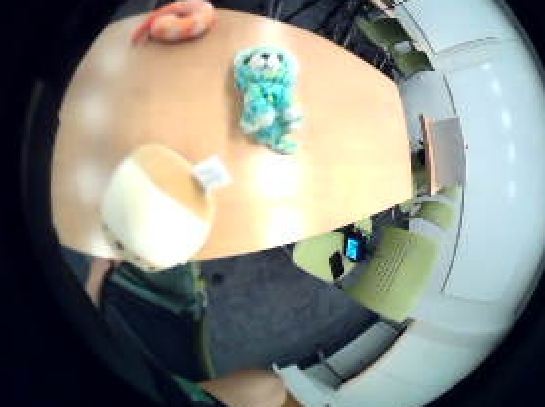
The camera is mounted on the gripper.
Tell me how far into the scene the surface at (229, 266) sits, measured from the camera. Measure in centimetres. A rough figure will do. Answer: It's about 104 cm away.
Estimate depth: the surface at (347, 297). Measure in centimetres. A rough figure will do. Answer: Close to 152 cm.
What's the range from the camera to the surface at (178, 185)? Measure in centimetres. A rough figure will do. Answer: Somewhere near 16 cm.
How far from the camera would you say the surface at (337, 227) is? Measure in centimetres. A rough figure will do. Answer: 29 cm or so.
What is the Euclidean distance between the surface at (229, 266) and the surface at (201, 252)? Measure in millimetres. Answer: About 947 mm, straight-line.
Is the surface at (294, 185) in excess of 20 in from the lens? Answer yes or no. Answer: No.
